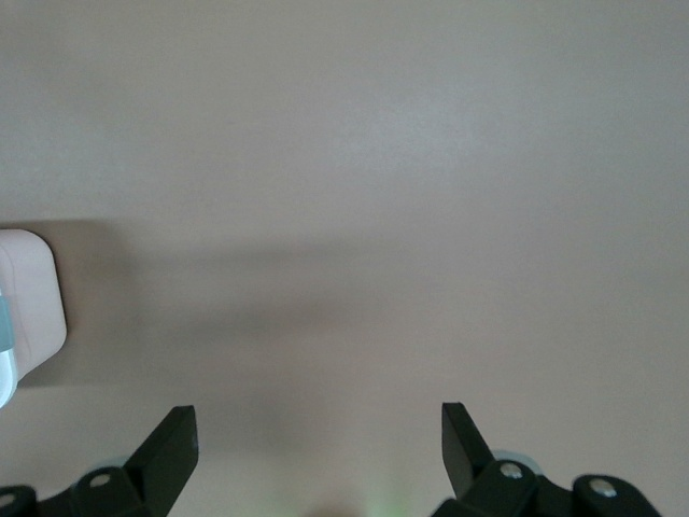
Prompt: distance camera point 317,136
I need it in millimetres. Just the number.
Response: 573

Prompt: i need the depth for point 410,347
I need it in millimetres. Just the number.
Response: 627

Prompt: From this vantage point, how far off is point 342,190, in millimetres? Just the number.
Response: 586

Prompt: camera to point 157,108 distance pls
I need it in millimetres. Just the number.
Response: 571

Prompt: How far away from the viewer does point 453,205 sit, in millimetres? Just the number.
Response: 586

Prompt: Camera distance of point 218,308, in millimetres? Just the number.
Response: 623

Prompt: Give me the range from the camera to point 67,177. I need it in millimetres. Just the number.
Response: 591

